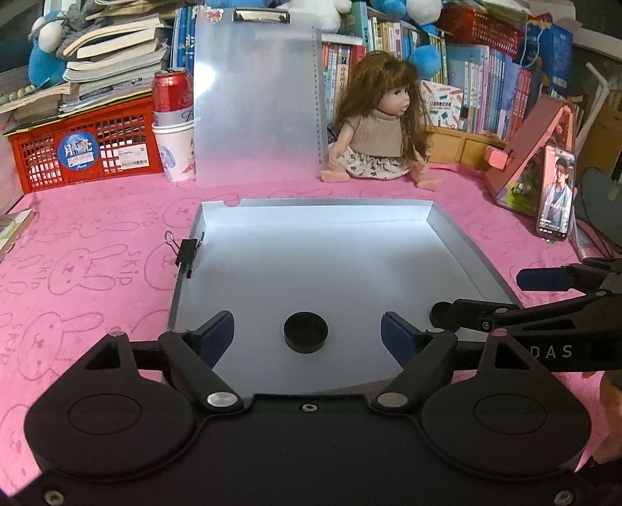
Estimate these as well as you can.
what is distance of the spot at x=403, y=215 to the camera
368 millimetres
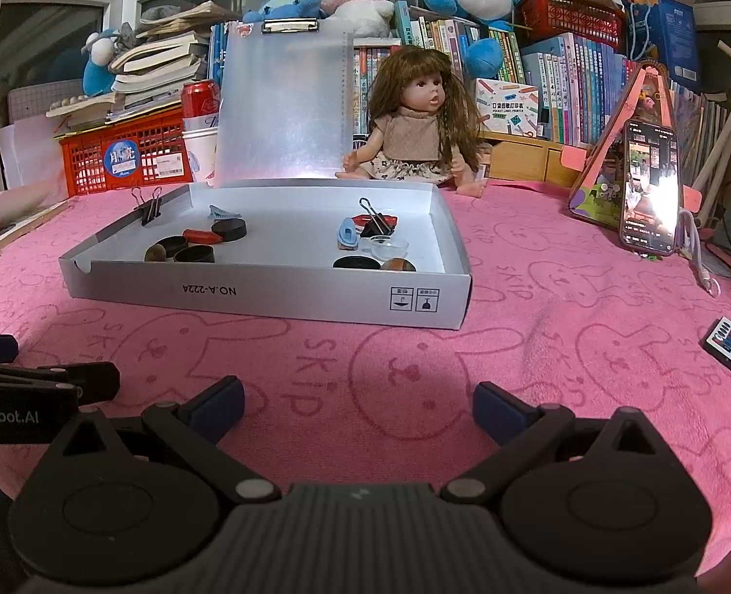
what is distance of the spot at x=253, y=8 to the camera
643 millimetres
